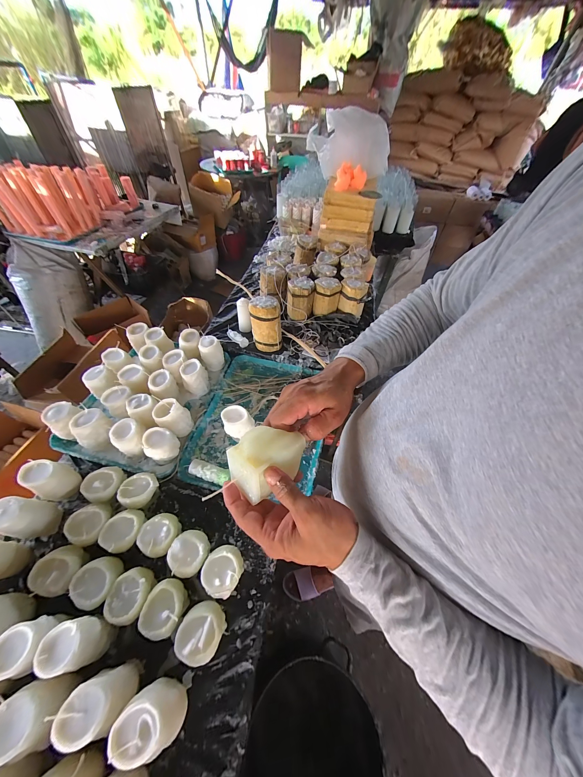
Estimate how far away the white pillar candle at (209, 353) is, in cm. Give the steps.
Endpoints: (207, 335), (216, 372)
True size: about 12.3 cm
Size in the image = sqrt((216 - 207)^2 + (372 - 335)^2) = 38 px
Focal length: about 250 px
Depth = focal length * true size / size in the image = 250 * 12.3 / 38 = 80.9 cm
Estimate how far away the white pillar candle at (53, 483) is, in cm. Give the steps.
Endpoints: (17, 474), (80, 486)
True size: about 14.1 cm
Size in the image = sqrt((80 - 17)^2 + (486 - 474)^2) = 64 px
Depth = focal length * true size / size in the image = 250 * 14.1 / 64 = 55.1 cm
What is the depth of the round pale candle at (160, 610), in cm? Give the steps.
Endpoints: (178, 579), (147, 639)
True size: about 12.3 cm
Size in the image = sqrt((178 - 147)^2 + (639 - 579)^2) = 68 px
Depth = focal length * true size / size in the image = 250 * 12.3 / 68 = 45.2 cm
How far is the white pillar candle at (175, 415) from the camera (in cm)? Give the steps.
Endpoints: (156, 404), (190, 432)
True size: about 11.6 cm
Size in the image = sqrt((190 - 156)^2 + (432 - 404)^2) = 44 px
Depth = focal length * true size / size in the image = 250 * 11.6 / 44 = 65.9 cm
